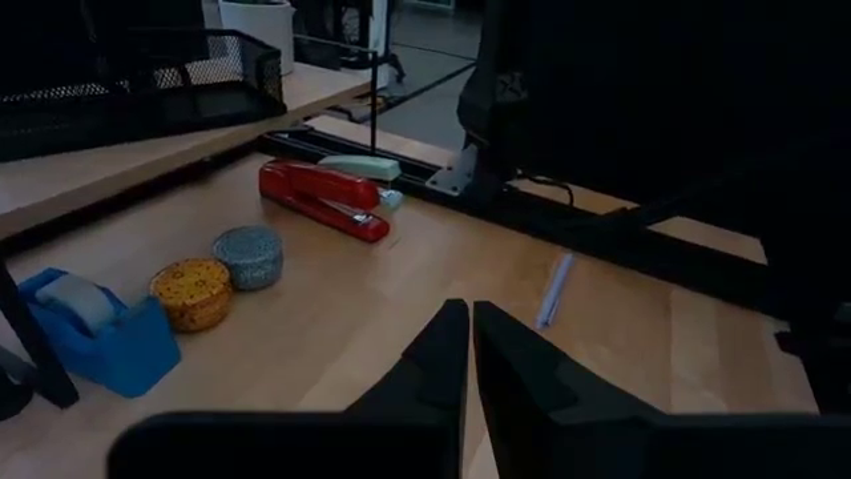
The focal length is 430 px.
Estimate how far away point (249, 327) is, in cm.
37.9
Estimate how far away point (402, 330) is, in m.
0.394
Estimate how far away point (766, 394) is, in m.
0.373
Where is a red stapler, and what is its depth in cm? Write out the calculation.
Location: (329, 194)
Endpoints: (316, 219), (336, 172)
Apparent span = √((336 - 316)² + (219 - 172)²) = 51 px
Physical span ≈ 6.3 cm
Depth = focal length × physical span / apparent span = 430 × 6.3 / 51 = 53.1 cm
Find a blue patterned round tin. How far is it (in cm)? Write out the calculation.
Location: (249, 245)
Endpoints: (217, 258), (282, 258)
Apparent span = 282 - 217 = 65 px
Physical span ≈ 5.7 cm
Depth = focal length × physical span / apparent span = 430 × 5.7 / 65 = 37.7 cm
